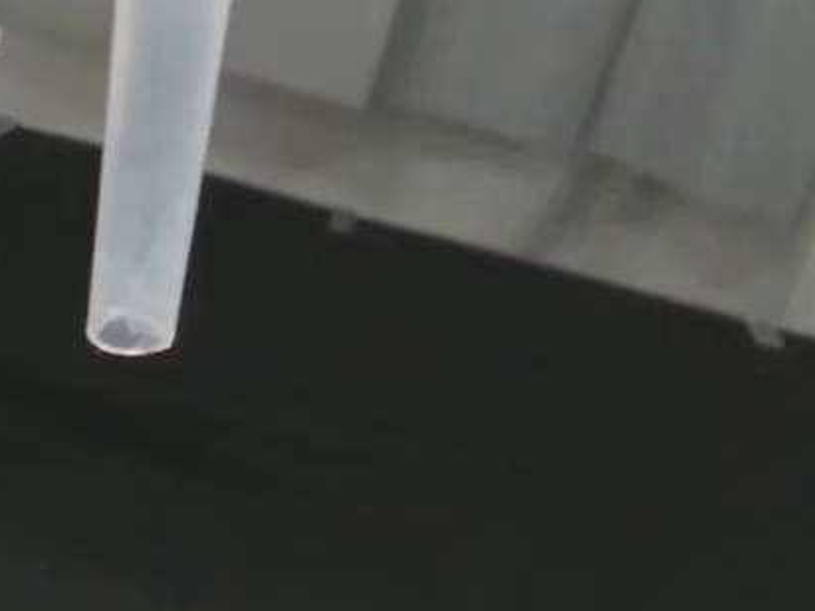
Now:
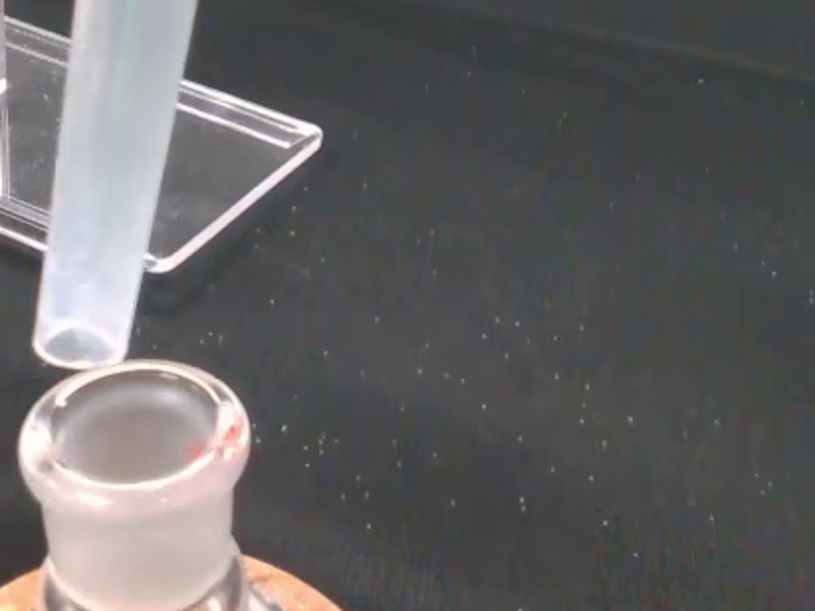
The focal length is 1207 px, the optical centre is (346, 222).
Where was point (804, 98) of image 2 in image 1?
[423, 491]
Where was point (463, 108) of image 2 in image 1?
[95, 518]
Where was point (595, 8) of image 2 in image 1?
[244, 388]
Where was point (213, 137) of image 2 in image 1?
out of view
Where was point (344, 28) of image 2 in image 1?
out of view
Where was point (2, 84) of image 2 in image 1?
out of view
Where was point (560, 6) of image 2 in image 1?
[210, 386]
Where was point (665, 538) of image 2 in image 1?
out of view
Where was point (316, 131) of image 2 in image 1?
out of view
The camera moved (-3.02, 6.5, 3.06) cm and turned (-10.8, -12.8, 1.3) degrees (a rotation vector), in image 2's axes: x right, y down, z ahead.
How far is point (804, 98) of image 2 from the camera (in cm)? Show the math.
Same point in image 1: (423, 491)
Lens distortion: small
Corrected for the turn = (423, 491) rotated by (10.8, 12.8, -1.3) degrees = (702, 259)
Parallax in y = 259 - 98 = 161 px
Pixels from centre = 259 - 222 = 37 px
Depth = (focal length * move down - pixels from centre * move ahead) / parallax = (1207 * 6.5 - 37 * 3.06) / 161 = (7845.5 - 113.22) / 161 = 7732.28 / 161 = 48.0 cm
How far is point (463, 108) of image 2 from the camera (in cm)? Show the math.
Same point in image 1: (95, 518)
Lens distortion: small
Corrected for the turn = (95, 518) rotated by (10.8, 12.8, -1.3) degrees = (376, 283)
Parallax in y = 283 - 108 = 175 px
Pixels from centre = 283 - 222 = 61 px
Depth = (focal length * move down - pixels from centre * move ahead) / parallax = (1207 * 6.5 - 61 * 3.06) / 175 = (7845.5 - 186.66) / 175 = 7658.84 / 175 = 43.8 cm
